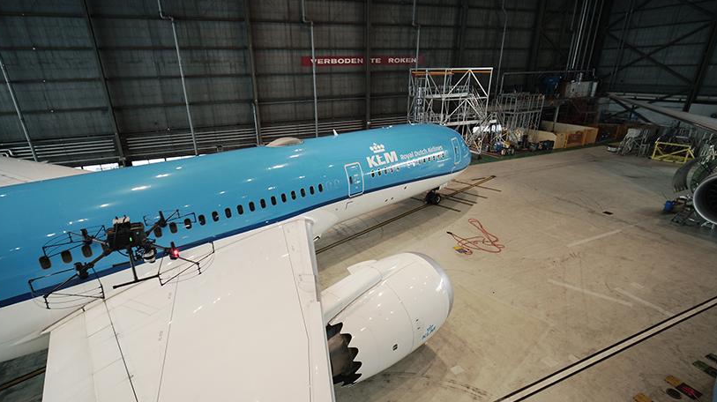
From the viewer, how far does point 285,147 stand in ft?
31.9

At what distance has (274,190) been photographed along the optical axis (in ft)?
27.9

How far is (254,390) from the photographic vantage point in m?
3.54

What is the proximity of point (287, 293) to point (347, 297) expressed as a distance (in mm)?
1145

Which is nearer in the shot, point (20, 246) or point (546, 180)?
point (20, 246)

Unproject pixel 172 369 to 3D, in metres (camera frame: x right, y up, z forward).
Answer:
(-2.33, -2.11, 3.89)

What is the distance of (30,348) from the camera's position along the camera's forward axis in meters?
5.49

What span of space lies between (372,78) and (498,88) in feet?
38.6

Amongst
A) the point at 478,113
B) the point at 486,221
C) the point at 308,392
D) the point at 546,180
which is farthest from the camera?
the point at 478,113

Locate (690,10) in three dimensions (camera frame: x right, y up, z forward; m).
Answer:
(24.24, 13.91, 25.38)

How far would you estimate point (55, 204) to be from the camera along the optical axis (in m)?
5.86

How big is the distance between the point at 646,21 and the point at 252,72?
31.3m

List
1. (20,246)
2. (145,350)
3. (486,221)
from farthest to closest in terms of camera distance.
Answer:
(486,221), (20,246), (145,350)

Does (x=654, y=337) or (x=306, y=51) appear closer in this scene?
(x=654, y=337)

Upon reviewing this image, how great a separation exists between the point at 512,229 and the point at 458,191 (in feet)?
14.3

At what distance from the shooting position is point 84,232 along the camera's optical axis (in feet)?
14.9

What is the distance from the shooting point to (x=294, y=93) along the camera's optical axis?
20637 millimetres

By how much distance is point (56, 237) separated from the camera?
553 centimetres

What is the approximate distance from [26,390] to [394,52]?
23.5 metres

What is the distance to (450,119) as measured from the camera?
2309 cm

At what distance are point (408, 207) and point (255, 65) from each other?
12.4 metres

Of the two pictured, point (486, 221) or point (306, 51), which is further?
point (306, 51)

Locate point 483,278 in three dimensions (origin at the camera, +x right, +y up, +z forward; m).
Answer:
(3.68, -2.30, 9.70)
